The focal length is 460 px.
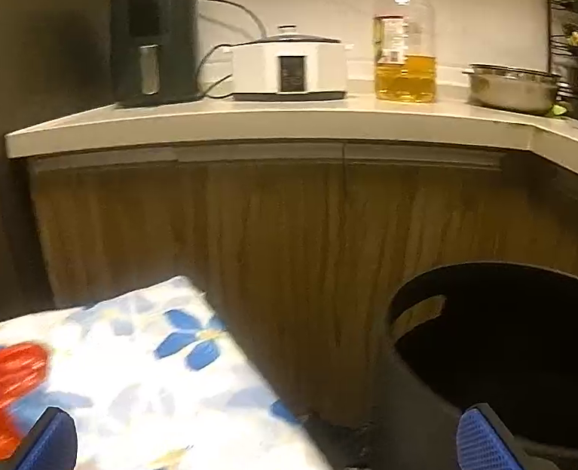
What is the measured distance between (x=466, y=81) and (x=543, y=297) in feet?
3.48

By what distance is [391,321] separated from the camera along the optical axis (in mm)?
300

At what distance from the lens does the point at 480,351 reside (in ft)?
1.26

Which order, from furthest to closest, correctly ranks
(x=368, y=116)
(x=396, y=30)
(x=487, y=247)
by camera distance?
(x=396, y=30) > (x=487, y=247) > (x=368, y=116)

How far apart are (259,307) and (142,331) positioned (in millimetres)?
482

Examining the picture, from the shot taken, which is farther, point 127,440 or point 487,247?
point 487,247

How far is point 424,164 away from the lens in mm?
794

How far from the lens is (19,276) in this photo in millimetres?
824

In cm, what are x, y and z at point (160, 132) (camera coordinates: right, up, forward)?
(-21.9, 18.1, 77.6)

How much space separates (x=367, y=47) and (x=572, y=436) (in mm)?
1143

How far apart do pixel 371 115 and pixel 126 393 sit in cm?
59.2

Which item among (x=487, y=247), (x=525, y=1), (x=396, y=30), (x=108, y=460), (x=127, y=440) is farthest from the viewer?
(x=525, y=1)

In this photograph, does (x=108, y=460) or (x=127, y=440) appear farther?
(x=127, y=440)

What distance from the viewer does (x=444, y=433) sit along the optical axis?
0.21 m

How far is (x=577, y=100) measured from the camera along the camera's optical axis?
1091 millimetres

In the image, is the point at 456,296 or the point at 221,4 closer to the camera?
the point at 456,296

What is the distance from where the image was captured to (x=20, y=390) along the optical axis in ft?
0.66

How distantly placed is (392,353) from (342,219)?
59.0 cm

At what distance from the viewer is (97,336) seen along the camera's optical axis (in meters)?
0.42

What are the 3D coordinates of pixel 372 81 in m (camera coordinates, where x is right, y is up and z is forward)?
(0.237, 0.435, 1.258)

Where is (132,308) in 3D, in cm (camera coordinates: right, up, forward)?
(-16.6, -7.6, 47.0)

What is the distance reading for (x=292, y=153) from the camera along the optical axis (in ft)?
2.62

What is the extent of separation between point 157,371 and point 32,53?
0.83 m
